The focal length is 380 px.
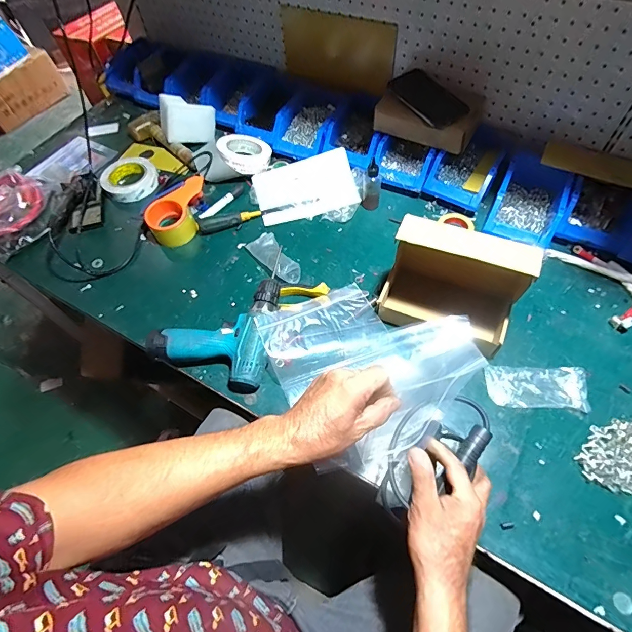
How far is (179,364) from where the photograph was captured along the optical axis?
2.035ft

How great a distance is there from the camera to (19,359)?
1440 millimetres

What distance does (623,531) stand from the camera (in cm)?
48.2

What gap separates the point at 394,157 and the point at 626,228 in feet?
1.468

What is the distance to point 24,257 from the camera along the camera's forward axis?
0.782m

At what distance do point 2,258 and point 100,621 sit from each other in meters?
0.778

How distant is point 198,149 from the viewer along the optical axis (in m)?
0.860

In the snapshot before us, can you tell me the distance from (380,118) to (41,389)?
1436mm

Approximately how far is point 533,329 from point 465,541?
1.298ft

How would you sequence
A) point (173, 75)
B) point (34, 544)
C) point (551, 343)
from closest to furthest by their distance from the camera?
point (34, 544)
point (551, 343)
point (173, 75)

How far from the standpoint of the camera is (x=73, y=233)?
79.6 centimetres

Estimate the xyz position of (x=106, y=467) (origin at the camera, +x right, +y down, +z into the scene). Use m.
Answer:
(-0.188, 0.136, 0.341)

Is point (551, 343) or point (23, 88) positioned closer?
point (551, 343)

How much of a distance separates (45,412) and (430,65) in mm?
1575

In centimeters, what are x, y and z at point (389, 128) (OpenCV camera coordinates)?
(15.0, -38.2, 77.6)

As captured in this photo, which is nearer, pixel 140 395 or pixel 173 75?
pixel 173 75

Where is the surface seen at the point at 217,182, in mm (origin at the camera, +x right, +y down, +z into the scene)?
(-218, -297, 843)

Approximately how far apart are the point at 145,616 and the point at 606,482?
56.1 centimetres

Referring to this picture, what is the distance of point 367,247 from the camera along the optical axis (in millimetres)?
753

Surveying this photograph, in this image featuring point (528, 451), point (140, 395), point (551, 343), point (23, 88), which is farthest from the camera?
point (23, 88)

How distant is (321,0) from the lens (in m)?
0.779

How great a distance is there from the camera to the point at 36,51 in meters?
1.944
